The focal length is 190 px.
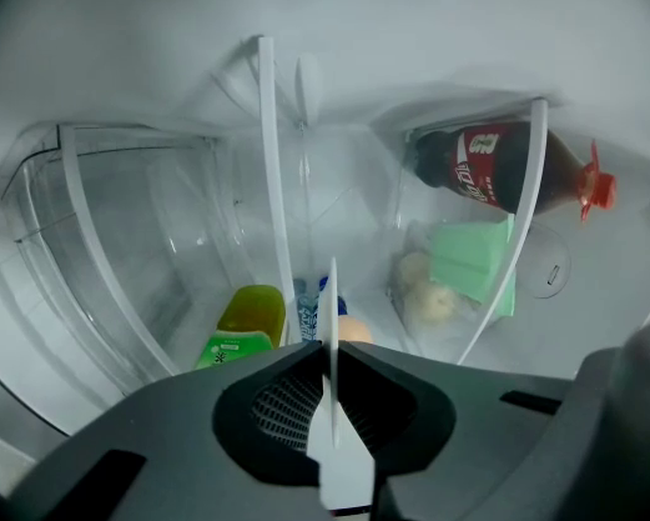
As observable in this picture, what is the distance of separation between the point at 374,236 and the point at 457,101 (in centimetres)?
30.4

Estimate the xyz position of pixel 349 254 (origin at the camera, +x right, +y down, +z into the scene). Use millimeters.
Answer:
(57, -14, 429)

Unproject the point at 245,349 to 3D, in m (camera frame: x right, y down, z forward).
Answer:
(-0.118, 0.132, 0.257)

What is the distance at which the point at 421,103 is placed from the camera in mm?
150

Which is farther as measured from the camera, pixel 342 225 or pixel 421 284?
pixel 342 225

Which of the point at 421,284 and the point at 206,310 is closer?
the point at 421,284

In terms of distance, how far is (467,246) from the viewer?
0.633ft

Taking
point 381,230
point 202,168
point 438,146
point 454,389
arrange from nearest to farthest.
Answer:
point 454,389, point 438,146, point 202,168, point 381,230

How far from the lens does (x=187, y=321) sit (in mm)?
390

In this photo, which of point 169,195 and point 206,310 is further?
point 206,310

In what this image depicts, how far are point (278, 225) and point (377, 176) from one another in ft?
1.03

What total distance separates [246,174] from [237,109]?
0.18m

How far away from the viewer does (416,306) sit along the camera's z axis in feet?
1.12

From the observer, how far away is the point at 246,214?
368mm

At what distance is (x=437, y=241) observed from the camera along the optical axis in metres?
0.26

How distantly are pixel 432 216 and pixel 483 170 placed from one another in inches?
9.80

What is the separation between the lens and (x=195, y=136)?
235 mm

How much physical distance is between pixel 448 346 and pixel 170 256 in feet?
2.08

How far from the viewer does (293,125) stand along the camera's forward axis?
277 millimetres

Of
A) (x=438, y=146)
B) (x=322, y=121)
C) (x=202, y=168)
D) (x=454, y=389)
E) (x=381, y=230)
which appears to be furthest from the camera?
(x=381, y=230)

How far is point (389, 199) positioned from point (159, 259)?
513 millimetres

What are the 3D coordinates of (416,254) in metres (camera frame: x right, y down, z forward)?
(0.197, -0.012, 0.381)

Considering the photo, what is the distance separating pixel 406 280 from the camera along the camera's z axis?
0.39 meters
